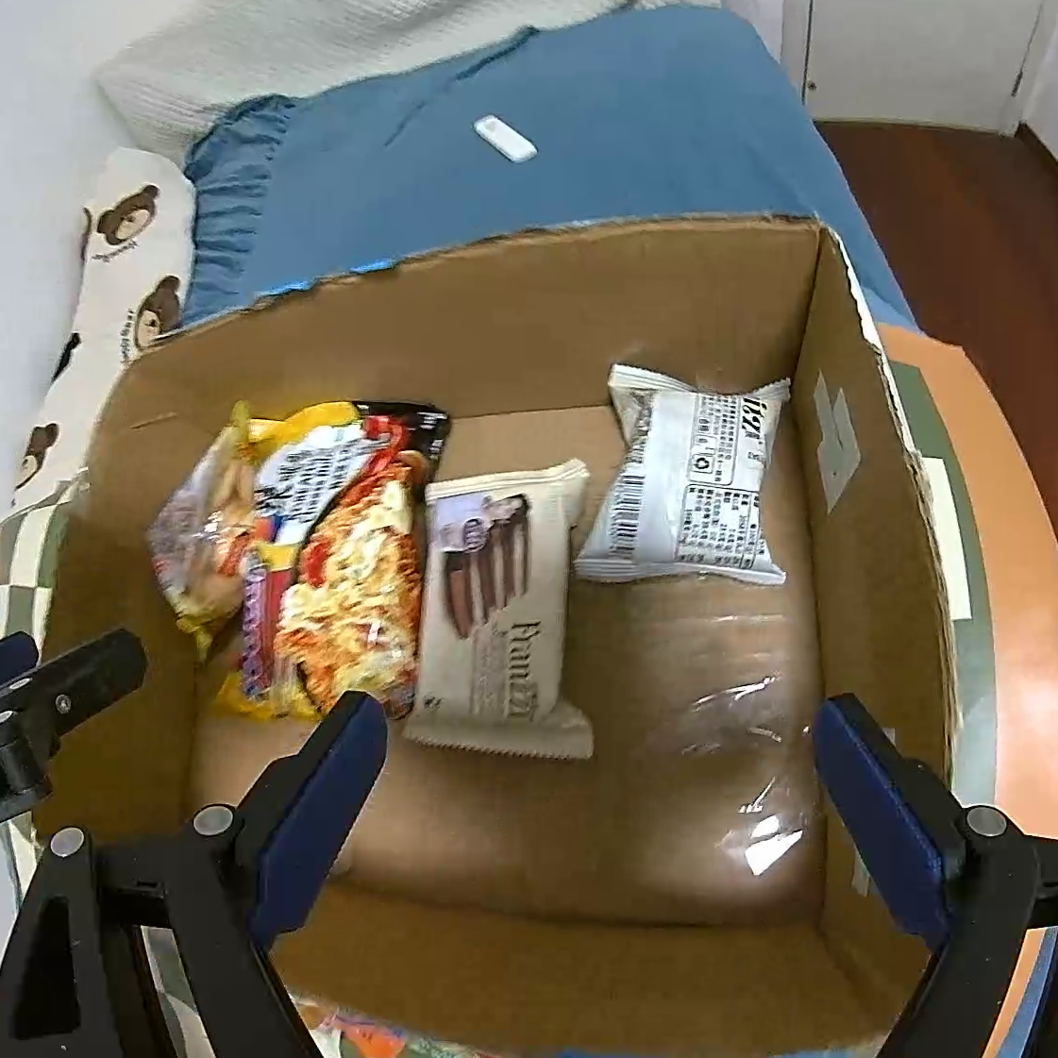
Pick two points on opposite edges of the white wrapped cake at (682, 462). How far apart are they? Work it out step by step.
Physical size ≈ 7.5 cm
Edge pixels: (680, 576), (684, 384)
Apparent size = √((684 - 680)² + (576 - 384)²) = 192 px
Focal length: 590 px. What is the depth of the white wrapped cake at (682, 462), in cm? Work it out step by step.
Distance = focal length × physical size / apparent size = 590 × 7.5 / 192 = 23.0 cm
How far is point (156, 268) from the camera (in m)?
0.792
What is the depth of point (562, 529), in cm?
22.3
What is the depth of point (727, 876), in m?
0.192
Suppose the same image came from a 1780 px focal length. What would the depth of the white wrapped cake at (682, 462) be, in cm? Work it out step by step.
Distance = focal length × physical size / apparent size = 1780 × 7.5 / 192 = 69.5 cm
